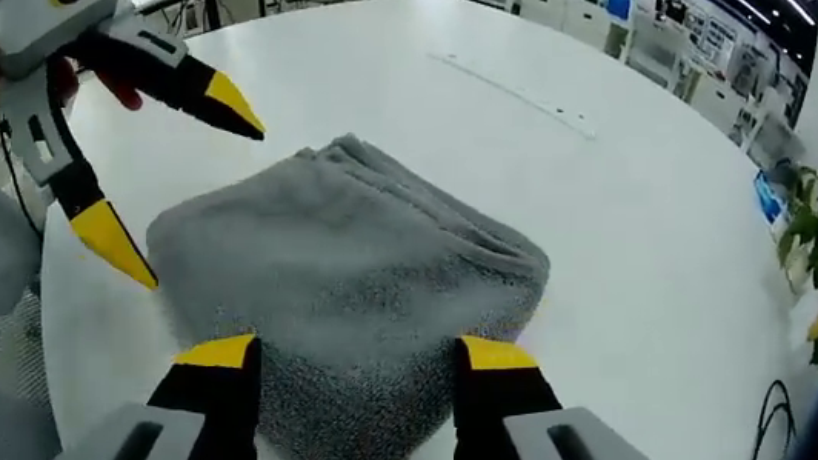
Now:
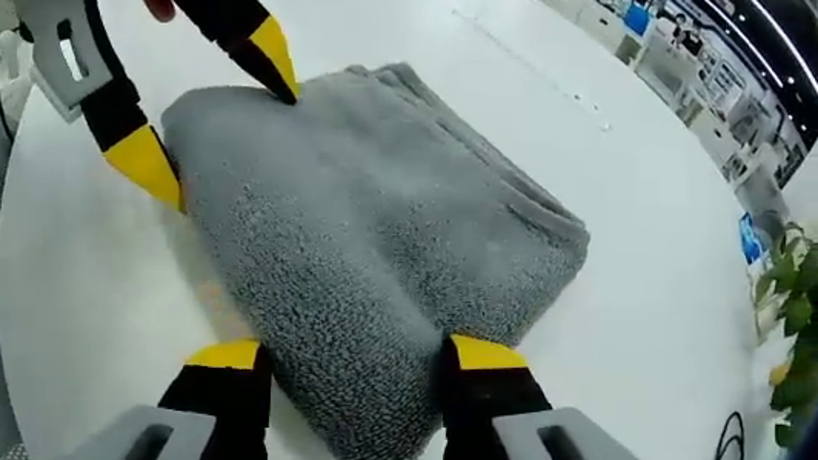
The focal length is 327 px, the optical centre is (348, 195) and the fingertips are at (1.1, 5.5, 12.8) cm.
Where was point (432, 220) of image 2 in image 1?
[380, 286]
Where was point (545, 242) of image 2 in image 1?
[499, 282]
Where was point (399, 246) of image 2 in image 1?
[350, 314]
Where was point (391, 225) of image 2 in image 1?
[341, 296]
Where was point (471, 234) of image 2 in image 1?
[422, 289]
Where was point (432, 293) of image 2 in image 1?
[385, 349]
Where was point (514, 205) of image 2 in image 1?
[465, 254]
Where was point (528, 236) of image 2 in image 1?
[482, 280]
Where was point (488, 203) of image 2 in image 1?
[438, 258]
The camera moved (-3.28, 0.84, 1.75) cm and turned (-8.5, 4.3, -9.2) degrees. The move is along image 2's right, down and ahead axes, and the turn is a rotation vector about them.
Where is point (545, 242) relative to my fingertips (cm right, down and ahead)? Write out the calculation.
In image 1: (499, 282)
Lens distortion: too large to triangulate
Depth ≈ 13.9 cm
Right of the camera ≈ 9.7 cm
Down from the camera ≈ 2.3 cm
From the fingertips = (right, down, depth) - fingertips = (9.7, 2.3, 13.9) - (1.1, 5.5, 12.8) = (8.6, -3.2, 1.1) cm
Is that point where the fingertips would close? no
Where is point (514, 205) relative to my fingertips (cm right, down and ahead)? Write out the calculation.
In image 1: (465, 254)
Lens distortion: too large to triangulate
Depth ≈ 15.4 cm
Right of the camera ≈ 8.6 cm
Down from the camera ≈ 0.5 cm
From the fingertips = (right, down, depth) - fingertips = (8.6, 0.5, 15.4) - (1.1, 5.5, 12.8) = (7.5, -5.0, 2.6) cm
Is that point where the fingertips would close? no
